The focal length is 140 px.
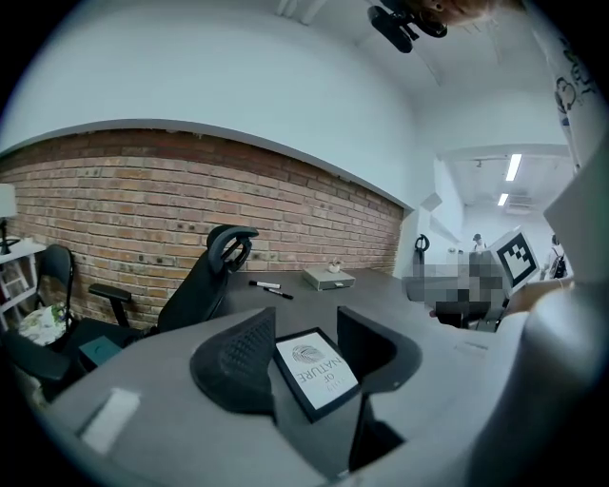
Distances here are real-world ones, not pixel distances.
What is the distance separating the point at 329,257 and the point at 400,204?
95.0 cm

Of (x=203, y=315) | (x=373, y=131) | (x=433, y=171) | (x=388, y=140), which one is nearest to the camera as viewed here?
(x=203, y=315)

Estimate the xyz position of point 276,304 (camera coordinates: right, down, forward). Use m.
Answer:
(-0.110, 0.226, 0.473)

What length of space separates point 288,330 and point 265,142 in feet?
2.521

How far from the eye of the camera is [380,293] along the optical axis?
688 millimetres

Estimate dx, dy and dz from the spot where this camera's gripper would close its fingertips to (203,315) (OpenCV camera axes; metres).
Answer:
(-0.207, 0.089, 0.110)

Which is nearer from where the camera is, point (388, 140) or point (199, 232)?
point (199, 232)

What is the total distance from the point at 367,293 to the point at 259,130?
0.944 metres

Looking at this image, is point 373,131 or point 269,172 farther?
point 373,131

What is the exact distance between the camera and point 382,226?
4.136 feet

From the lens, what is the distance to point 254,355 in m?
0.068

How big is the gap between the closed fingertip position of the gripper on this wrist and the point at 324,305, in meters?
0.453

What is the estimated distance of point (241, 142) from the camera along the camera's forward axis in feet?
2.040

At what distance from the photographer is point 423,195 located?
1232 mm

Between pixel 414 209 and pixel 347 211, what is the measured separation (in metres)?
0.923

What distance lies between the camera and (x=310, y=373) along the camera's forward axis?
222mm

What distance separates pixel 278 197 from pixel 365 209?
2.405 feet

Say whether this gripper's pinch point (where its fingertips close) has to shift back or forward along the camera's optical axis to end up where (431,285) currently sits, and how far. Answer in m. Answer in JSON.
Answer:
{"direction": "forward", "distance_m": 0.043}

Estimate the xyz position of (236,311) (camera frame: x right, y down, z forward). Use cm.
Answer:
(-21.9, 21.8, 38.9)

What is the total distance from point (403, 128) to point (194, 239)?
204.3 centimetres

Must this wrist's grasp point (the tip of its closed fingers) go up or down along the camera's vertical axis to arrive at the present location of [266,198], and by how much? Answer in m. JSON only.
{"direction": "up", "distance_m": 0.283}

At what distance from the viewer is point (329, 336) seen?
1.150 ft

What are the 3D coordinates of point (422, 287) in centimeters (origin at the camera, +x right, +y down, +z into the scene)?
(15.5, 6.4, 16.0)

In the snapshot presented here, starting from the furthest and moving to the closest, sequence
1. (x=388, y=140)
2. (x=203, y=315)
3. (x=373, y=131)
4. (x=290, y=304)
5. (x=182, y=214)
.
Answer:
(x=388, y=140)
(x=373, y=131)
(x=182, y=214)
(x=290, y=304)
(x=203, y=315)

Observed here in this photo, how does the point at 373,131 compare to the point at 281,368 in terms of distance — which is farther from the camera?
the point at 373,131

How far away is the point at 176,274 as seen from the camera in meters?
0.558

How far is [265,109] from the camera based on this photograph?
53.0cm
